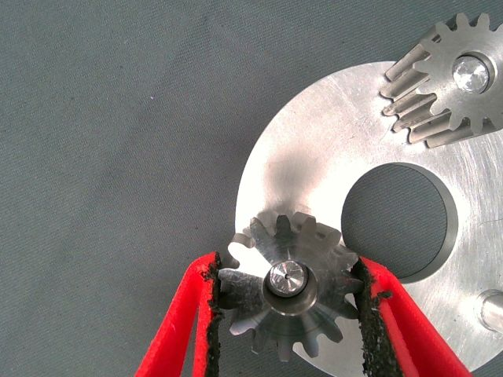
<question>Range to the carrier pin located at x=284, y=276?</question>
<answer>approximately 8.5 centimeters</answer>
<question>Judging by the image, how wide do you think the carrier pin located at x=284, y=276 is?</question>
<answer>approximately 1.1 centimeters</answer>
